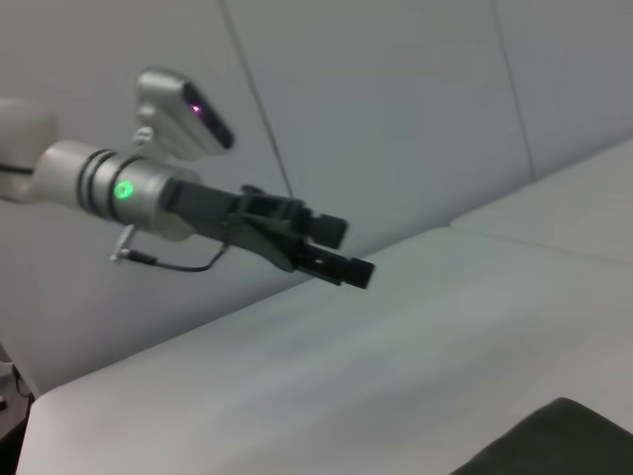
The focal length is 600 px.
the spot at (390, 167) depth value (metres): 0.876
the spot at (617, 414) depth from viewpoint (metres): 0.375
the spot at (284, 128) depth from viewpoint (metres): 0.816
the spot at (577, 316) distance from lens (metres): 0.507
estimated depth of the spot at (417, 57) (metres): 0.863
camera-to-spot at (171, 175) distance (metres): 0.439
estimated depth of the spot at (535, 303) (metres): 0.554
